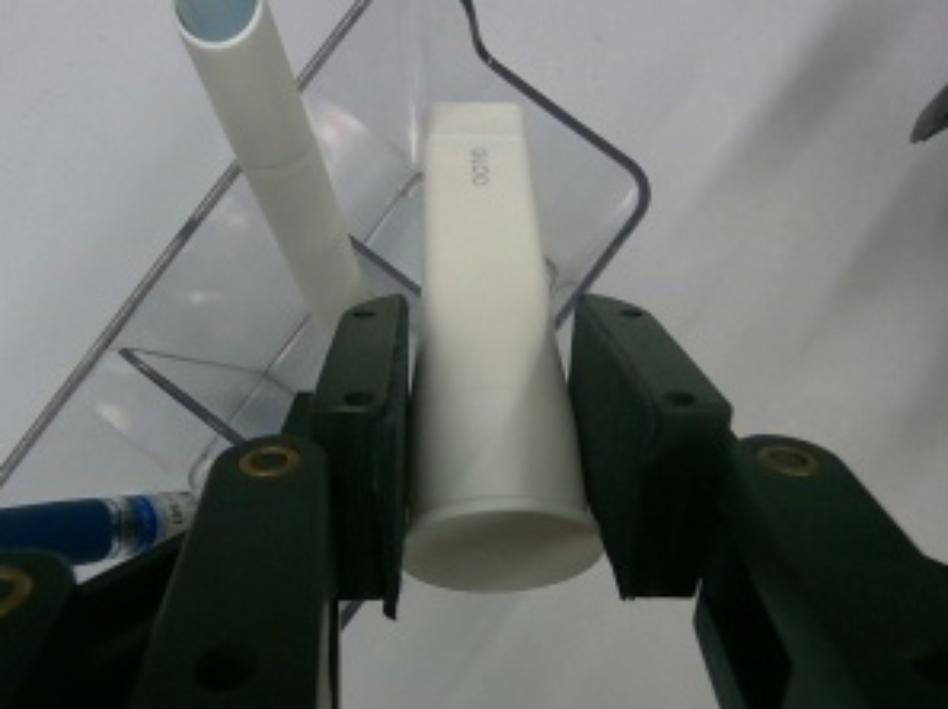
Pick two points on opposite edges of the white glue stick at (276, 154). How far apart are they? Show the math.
True size: about 1.2 cm
Edge pixels: (243, 169), (313, 138)
Size in the image = sqrt((313 - 243)^2 + (169 - 138)^2) = 77 px
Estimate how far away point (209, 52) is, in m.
0.088
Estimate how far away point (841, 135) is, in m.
0.221
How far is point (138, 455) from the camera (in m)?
0.215
